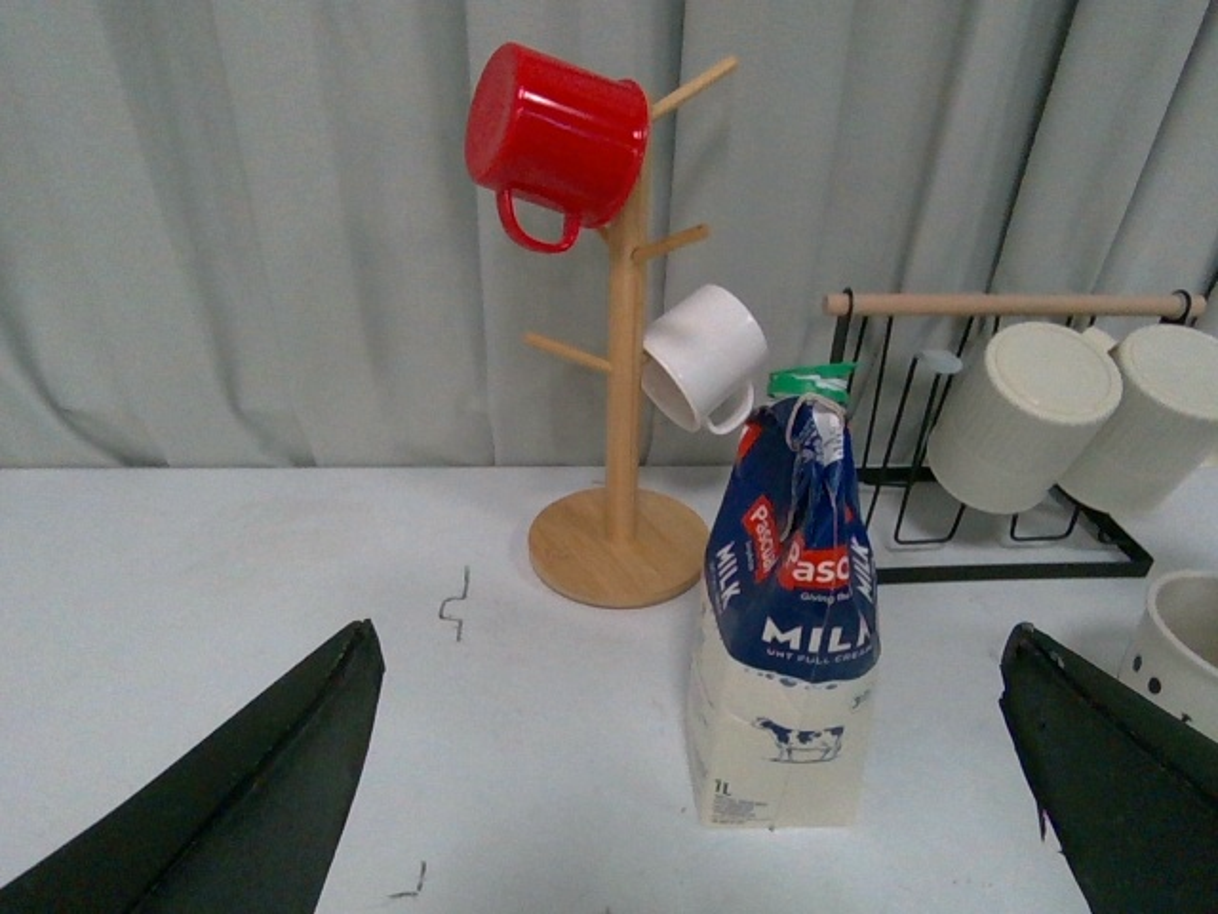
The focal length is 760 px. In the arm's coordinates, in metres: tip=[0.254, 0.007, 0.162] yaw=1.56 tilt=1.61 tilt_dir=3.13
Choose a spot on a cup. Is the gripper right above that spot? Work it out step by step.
Cup: pixel (705, 351)
Going straight down, the gripper lands: below the image
Offset right in the image ≈ 0.052 m
Offset up in the image ≈ 0.348 m
Image right, in the arm's axes = (cos(yaw), sin(yaw)) = (cos(1.56), sin(1.56)) = (0.011, 1.000)
Image up, in the arm's axes = (-sin(yaw), cos(yaw)) = (-1.000, 0.011)
Move = offset right × image right + offset up × image up = 0.052 × (0.011, 1.000) + 0.348 × (-1.000, 0.011) = (-0.347, 0.056) m
Target = tip + move = (0.254, 0.007) + (-0.347, 0.056) = (-0.093, 0.063) m
Length of the move = √((-0.347)² + 0.056²) = 0.351 m
Lined up (within 0.02 m)? 0.351 ≥ 0.02, so no
